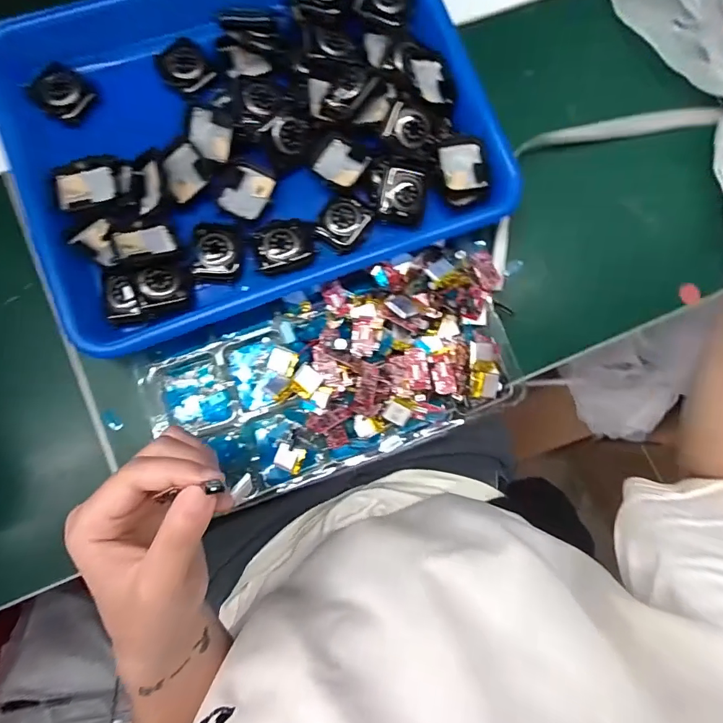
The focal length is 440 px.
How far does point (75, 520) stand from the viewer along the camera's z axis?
0.21m

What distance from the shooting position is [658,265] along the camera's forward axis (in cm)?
45.2

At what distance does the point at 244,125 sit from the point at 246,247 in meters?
0.08

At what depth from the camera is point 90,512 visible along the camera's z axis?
0.683 ft

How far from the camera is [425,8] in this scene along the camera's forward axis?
332mm

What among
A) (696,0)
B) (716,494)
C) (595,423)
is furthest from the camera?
(595,423)

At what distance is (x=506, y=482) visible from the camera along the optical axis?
0.52 m

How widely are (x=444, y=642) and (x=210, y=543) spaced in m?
0.34

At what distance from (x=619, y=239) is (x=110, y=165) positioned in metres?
0.48

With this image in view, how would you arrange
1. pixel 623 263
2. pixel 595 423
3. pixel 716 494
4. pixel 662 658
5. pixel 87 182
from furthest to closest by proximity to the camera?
pixel 595 423 → pixel 623 263 → pixel 87 182 → pixel 716 494 → pixel 662 658

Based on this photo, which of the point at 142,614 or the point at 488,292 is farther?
the point at 488,292

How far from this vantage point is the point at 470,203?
32.2 cm

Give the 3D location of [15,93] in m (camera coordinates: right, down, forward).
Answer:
(-0.239, -0.185, 0.302)

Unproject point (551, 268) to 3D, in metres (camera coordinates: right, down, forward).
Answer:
(0.220, -0.107, 0.504)

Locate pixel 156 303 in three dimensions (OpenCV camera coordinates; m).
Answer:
(-0.140, -0.040, 0.300)

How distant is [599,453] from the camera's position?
2.620ft

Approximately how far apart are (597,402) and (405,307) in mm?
620

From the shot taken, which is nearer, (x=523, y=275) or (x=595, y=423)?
(x=523, y=275)

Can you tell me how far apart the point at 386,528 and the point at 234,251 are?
0.23 meters

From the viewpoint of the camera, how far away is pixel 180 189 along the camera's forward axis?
12.36 inches

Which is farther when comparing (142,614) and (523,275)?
(523,275)

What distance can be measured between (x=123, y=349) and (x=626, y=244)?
48.5 cm

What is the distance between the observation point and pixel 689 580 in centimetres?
19.3
